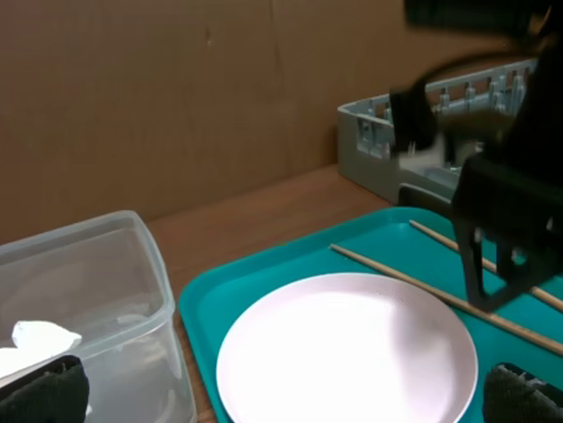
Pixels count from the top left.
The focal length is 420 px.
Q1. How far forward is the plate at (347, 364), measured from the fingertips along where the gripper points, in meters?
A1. 0.17 meters

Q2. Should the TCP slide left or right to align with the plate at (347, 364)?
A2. right

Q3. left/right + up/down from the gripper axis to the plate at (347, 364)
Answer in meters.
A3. 0.05 meters to the right; 0.16 meters down

